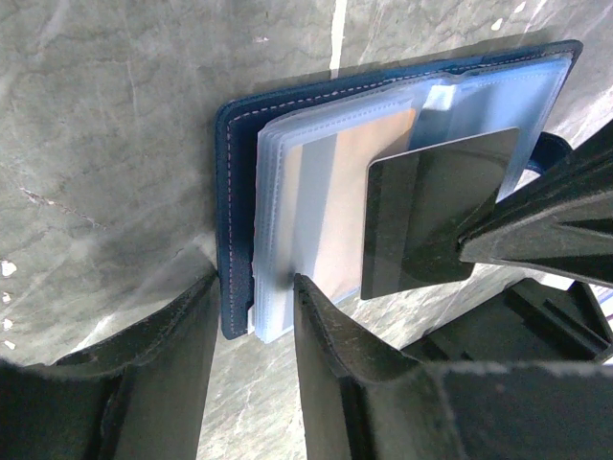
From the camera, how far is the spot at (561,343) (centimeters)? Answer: 31.4 cm
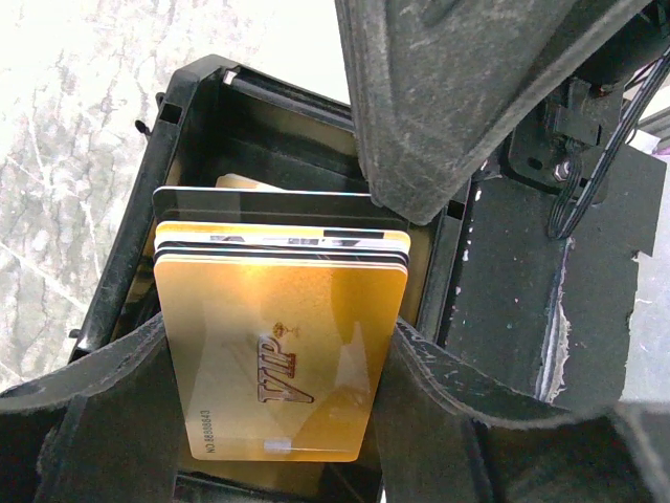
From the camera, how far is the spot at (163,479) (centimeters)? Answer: 10.0 cm
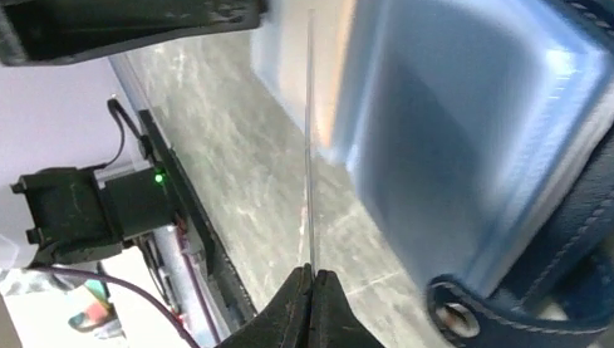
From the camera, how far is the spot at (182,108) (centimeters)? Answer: 45.3 cm
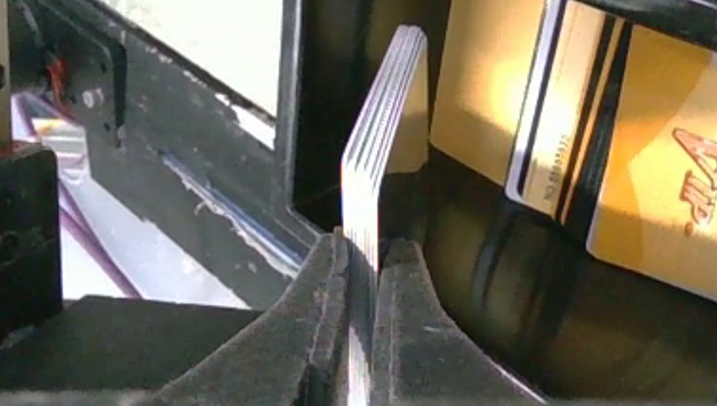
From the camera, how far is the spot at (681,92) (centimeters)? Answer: 21.8 cm
